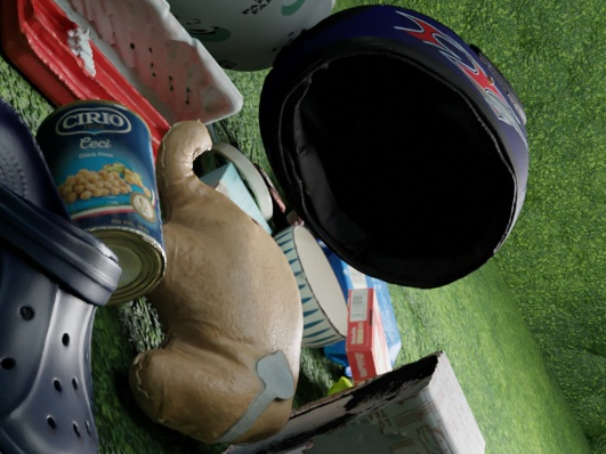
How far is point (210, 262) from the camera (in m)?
0.679
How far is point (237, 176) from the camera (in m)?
0.947
